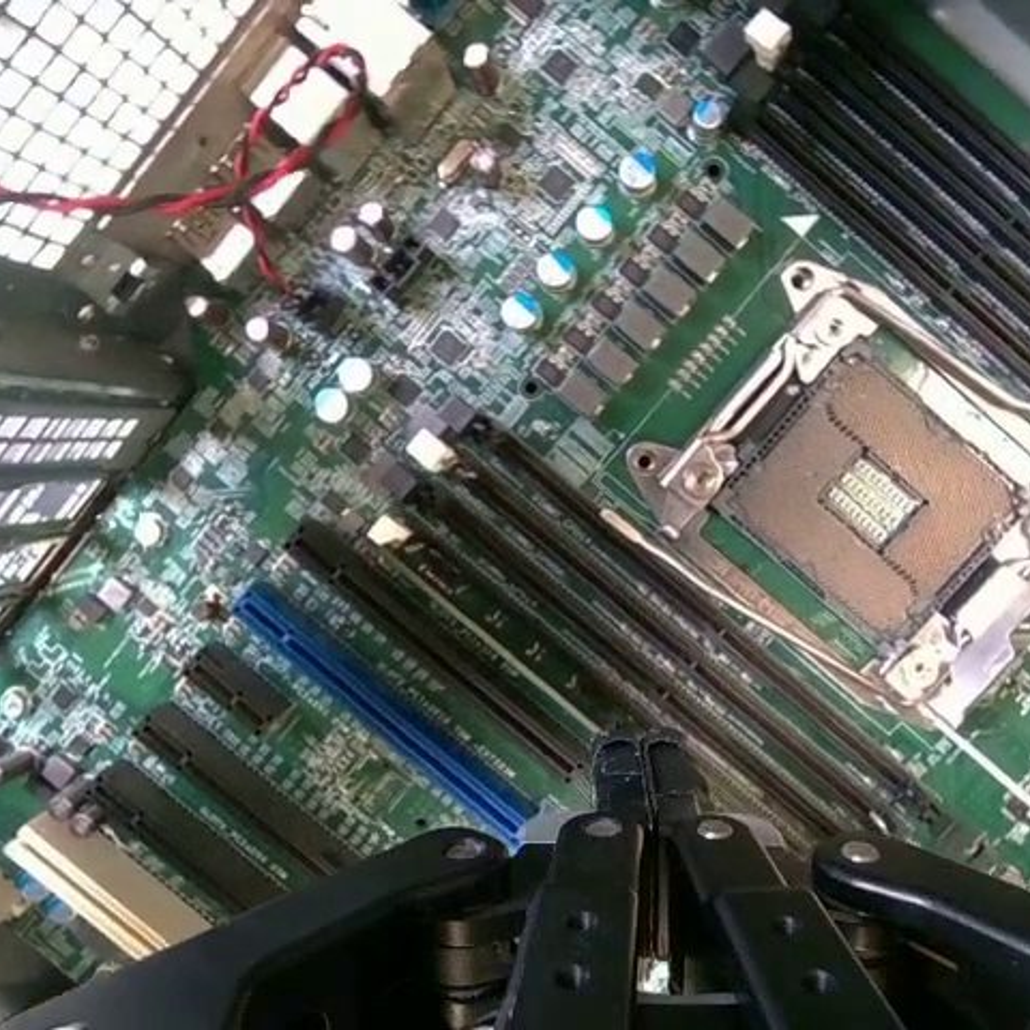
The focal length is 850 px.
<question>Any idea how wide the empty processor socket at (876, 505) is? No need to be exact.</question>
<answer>roughly 2 in</answer>
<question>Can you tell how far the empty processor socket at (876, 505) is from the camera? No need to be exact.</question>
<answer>roughly 8 in</answer>
